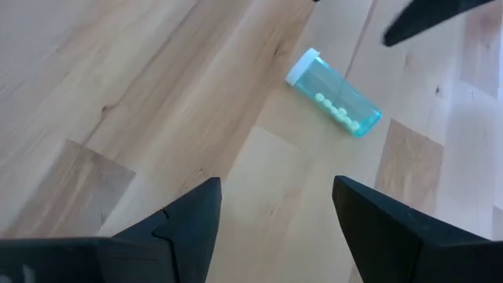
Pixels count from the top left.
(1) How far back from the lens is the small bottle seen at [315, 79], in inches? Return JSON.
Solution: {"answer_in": 7.0}
